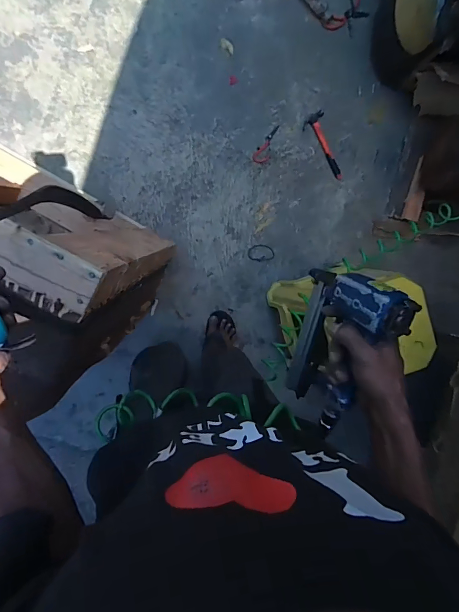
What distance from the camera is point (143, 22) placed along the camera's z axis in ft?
4.221

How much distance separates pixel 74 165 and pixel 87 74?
0.315 metres

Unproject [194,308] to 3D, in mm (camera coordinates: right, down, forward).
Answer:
(-130, 9, 1371)

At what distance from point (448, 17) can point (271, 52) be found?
22.11 inches

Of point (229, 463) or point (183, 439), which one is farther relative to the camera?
point (183, 439)

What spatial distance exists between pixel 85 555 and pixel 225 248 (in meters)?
1.203

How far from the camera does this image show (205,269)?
4.480 feet

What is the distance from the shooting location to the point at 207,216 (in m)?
1.359

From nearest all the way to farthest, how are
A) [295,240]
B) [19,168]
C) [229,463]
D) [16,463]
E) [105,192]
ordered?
[229,463] → [16,463] → [19,168] → [105,192] → [295,240]

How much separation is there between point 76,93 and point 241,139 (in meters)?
0.594

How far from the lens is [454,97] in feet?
4.217

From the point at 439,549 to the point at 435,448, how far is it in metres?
0.844

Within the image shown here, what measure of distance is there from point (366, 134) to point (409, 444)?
4.308ft

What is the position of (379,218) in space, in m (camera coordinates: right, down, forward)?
(0.580, -0.340, 1.430)

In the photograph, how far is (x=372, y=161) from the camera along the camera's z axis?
1415mm

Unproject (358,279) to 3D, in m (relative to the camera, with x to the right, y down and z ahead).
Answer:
(0.150, -0.031, 0.430)

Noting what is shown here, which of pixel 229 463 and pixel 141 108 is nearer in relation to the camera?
pixel 229 463

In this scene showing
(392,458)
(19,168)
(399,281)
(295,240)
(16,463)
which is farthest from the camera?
(295,240)

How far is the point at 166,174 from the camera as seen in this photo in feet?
4.351

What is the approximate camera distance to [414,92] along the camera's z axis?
51.13 inches

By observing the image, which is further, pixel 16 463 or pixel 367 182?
pixel 367 182

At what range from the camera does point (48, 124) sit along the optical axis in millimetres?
1261

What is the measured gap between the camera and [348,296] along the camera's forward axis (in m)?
0.430
